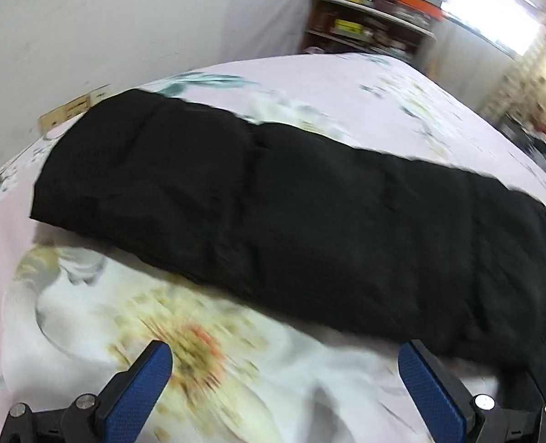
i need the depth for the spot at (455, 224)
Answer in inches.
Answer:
5.2 inches
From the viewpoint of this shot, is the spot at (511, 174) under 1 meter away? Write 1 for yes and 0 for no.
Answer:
1
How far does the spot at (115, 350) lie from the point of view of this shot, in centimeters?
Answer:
9.8 centimeters
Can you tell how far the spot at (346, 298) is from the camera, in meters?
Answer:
0.117 meters
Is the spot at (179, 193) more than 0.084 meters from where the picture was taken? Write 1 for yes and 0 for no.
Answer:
1
